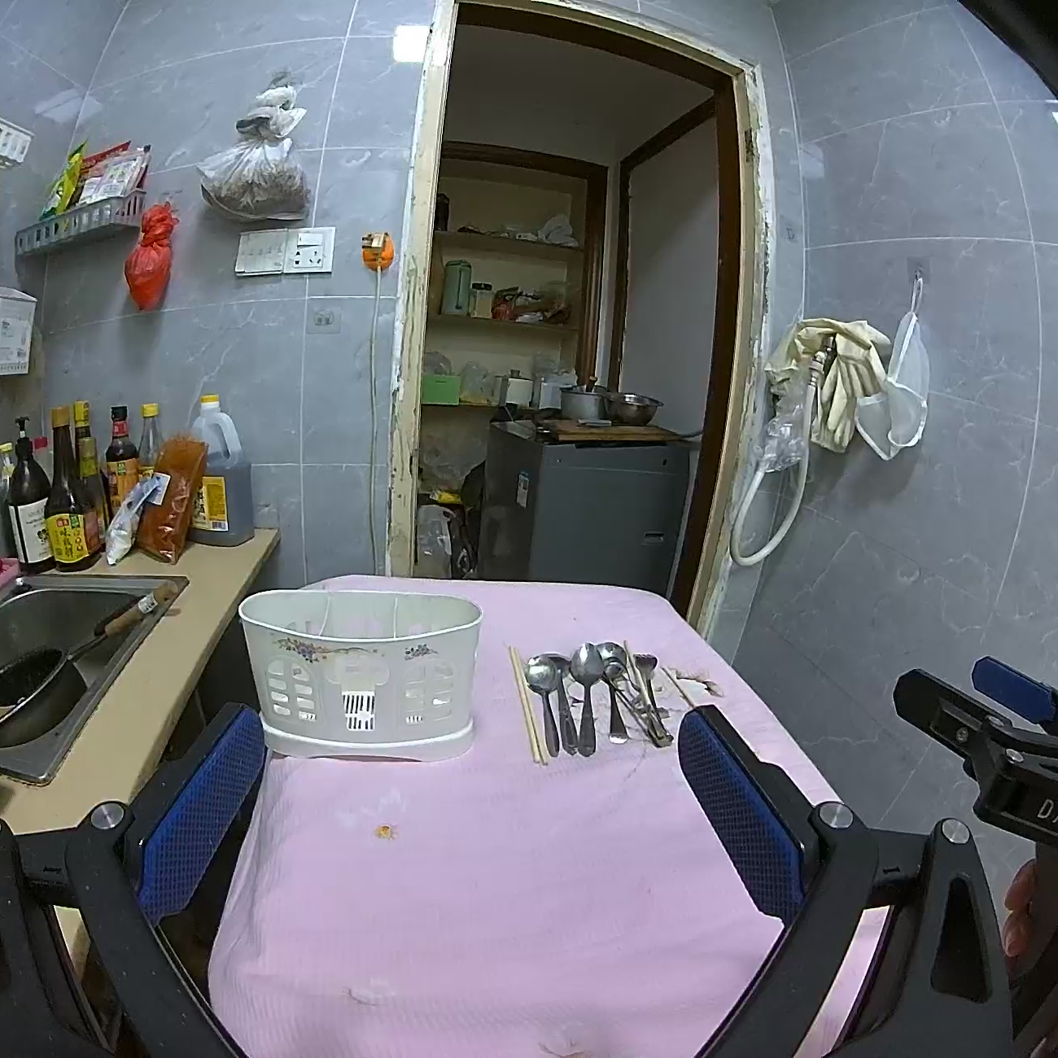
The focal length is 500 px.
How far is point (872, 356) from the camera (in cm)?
59.6
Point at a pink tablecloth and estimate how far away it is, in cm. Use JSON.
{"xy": [479, 880], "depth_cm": 28.7}
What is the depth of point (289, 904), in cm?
25.0
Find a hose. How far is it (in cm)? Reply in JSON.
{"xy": [800, 483], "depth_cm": 84.9}
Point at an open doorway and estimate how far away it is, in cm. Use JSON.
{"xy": [562, 367], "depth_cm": 211.1}
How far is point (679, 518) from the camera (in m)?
1.441
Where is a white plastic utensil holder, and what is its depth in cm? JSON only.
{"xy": [362, 673], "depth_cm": 35.2}
